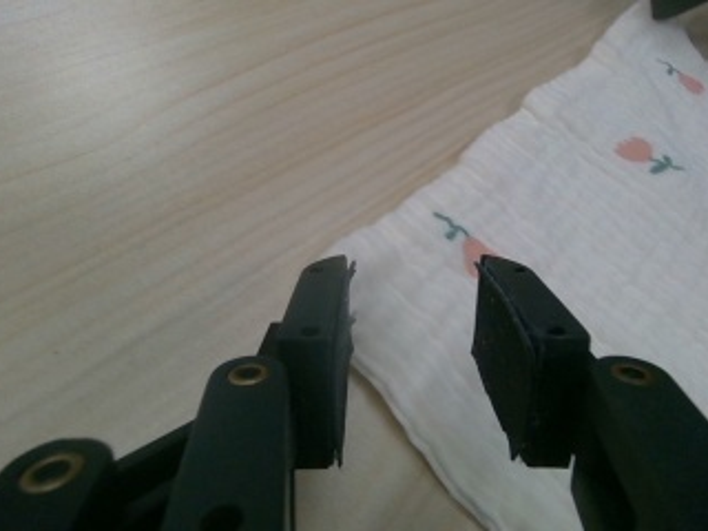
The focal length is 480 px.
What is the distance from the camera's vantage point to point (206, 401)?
2.52 inches

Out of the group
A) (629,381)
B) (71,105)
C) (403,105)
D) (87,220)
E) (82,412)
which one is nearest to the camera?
(629,381)

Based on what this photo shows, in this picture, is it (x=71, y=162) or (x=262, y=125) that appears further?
(x=262, y=125)

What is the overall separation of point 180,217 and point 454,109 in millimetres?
122

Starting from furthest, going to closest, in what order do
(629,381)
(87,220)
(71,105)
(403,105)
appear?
(403,105)
(71,105)
(87,220)
(629,381)

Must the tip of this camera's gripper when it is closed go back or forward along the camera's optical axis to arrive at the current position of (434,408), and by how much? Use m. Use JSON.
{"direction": "forward", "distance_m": 0.020}

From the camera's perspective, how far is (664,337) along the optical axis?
16.1cm

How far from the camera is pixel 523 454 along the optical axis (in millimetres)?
75

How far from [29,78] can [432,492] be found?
0.597 feet

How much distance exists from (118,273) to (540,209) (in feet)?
0.48

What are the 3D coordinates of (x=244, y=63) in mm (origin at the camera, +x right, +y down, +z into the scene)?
(-43, -80, 190)

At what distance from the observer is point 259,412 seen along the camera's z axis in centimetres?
6.2

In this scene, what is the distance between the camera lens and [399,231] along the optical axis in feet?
0.53

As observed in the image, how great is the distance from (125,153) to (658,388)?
0.513ft

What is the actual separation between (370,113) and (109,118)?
3.67 inches

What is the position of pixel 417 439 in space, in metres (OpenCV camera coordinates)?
(0.017, 0.046, 0.127)

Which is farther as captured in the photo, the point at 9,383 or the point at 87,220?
the point at 87,220

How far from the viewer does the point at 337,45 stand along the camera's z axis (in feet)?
0.68

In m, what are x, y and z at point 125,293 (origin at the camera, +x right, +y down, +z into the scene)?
(-0.062, 0.007, 0.132)

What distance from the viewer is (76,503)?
50 mm

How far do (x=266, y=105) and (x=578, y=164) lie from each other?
130mm

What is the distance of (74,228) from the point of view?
13.9 centimetres

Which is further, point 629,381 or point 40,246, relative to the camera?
point 40,246

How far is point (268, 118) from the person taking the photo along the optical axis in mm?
177

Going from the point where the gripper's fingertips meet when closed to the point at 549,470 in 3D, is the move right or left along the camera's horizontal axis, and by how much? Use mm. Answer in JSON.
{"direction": "right", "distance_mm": 39}

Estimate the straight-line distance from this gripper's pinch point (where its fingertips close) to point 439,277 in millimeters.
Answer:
45

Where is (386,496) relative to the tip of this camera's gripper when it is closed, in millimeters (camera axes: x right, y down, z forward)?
(-5, 50, 6)
